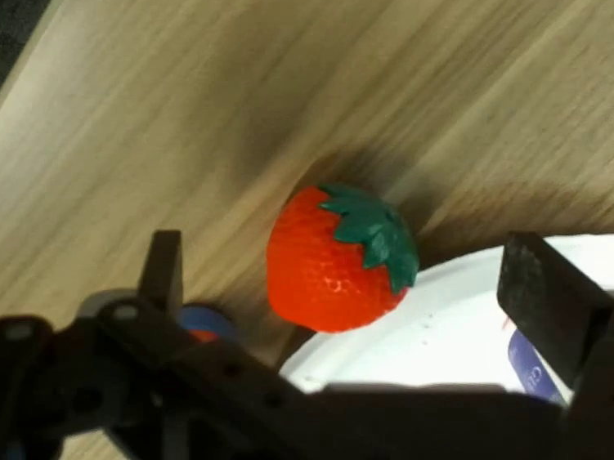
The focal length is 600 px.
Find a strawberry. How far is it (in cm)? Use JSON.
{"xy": [342, 250], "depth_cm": 17.1}
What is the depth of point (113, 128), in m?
0.19
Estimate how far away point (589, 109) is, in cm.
19.4
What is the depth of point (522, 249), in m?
0.15
